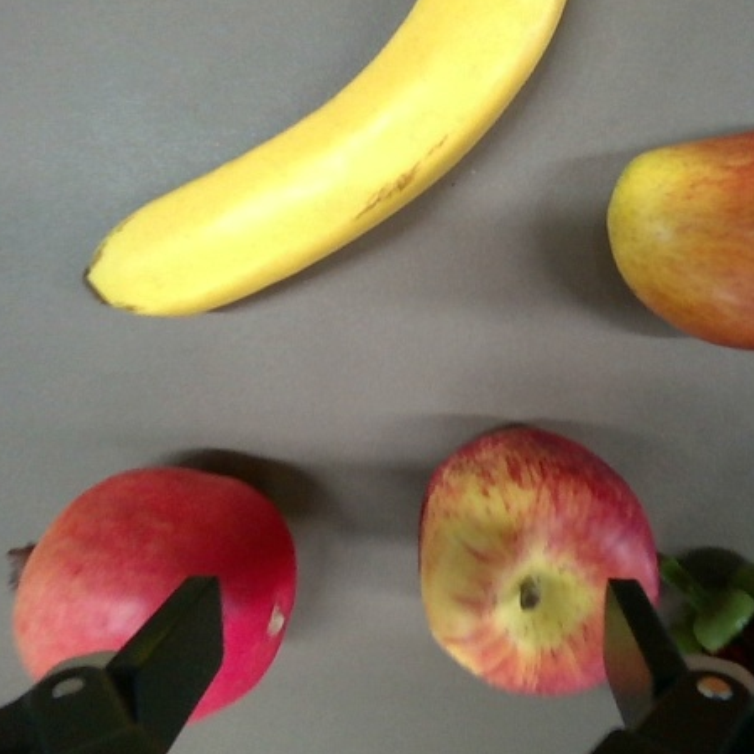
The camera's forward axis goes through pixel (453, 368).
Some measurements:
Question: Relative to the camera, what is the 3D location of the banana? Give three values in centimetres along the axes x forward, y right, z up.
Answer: [17.7, -5.1, 4.2]

